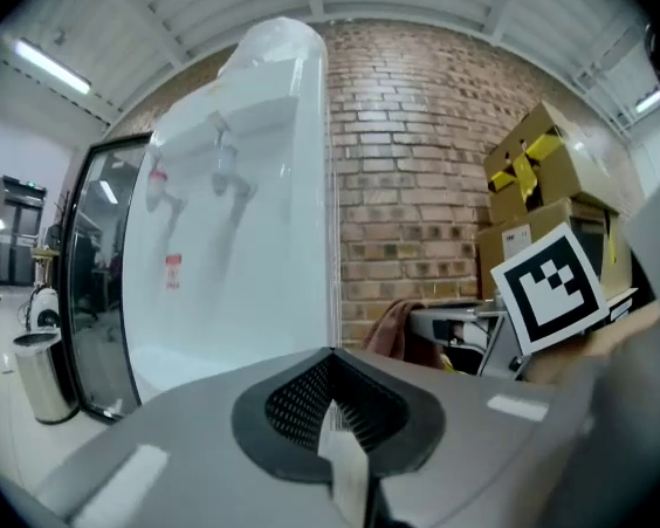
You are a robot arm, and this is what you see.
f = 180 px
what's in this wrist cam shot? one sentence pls A fisheye view past a grey surface and black perforated gripper part toward a brick wall, with a tall white panel, a dark glass door and a metal bin on the left, and taped cardboard boxes and a black-and-white fiducial marker on the right.
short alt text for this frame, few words Fisheye gripper view of brick-walled workspace
Quick one: depth of the cloth seen at (x=391, y=328), in cm? 18.3 centimetres
